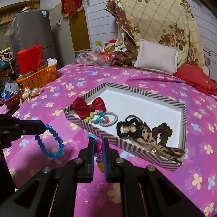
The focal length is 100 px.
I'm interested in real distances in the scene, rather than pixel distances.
From point [88, 55], how far is point [107, 36]? Answer: distance from point [88, 55] to point [107, 36] is roughly 38.5 cm
Work out how far the orange basket at [39, 78] is from the camera's viewpoint. Answer: Seen from the camera, the orange basket at [39, 78] lies at a depth of 53.9 cm.
distance from camera to point [14, 81]? Answer: The camera is separated from point [14, 81] by 88.7 cm.
Which sits closer to the camera, point [107, 36] or point [121, 85], in this frame? Answer: Between point [107, 36] and point [121, 85], the one that comes first in depth is point [121, 85].
Tell me which of point [88, 55] and point [69, 151] is more distant from the lens. Answer: Depth comparison of point [88, 55] and point [69, 151]: the farther is point [88, 55].
Say how much deeper point [109, 65] sits than point [86, 192]. Answer: From the viewpoint, point [109, 65] is farther than point [86, 192] by approximately 79.1 cm.
Taking depth into account, what's the distance between the orange basket at [39, 78] and point [69, 151]? Answer: The distance separating the orange basket at [39, 78] and point [69, 151] is roughly 57.7 cm.
